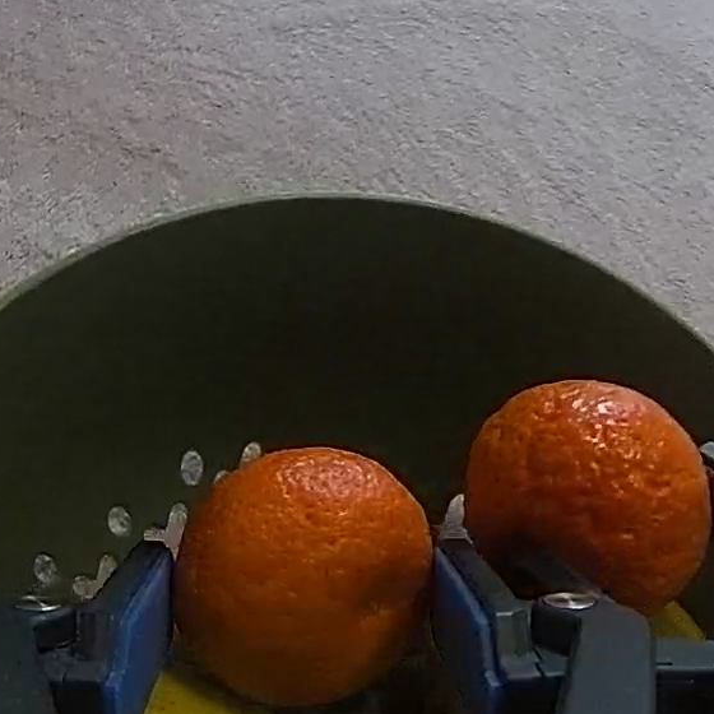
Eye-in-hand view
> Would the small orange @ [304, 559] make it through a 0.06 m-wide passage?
Yep
